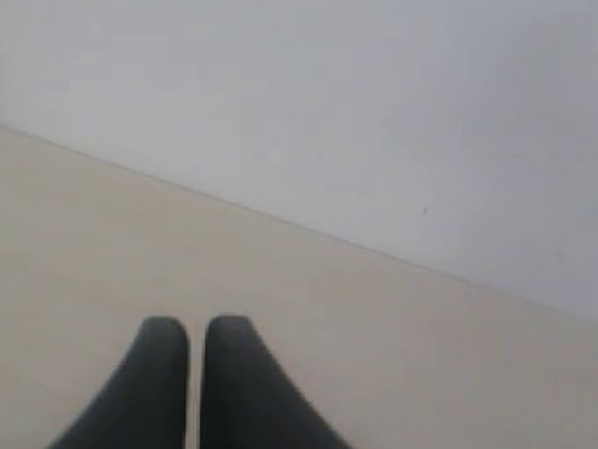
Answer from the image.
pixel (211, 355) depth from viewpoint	10.2 cm
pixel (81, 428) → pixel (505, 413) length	52.6 cm
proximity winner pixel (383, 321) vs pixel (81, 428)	pixel (81, 428)
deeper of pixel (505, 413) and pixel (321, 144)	pixel (321, 144)
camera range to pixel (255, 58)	65.2 cm
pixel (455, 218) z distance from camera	71.0 cm
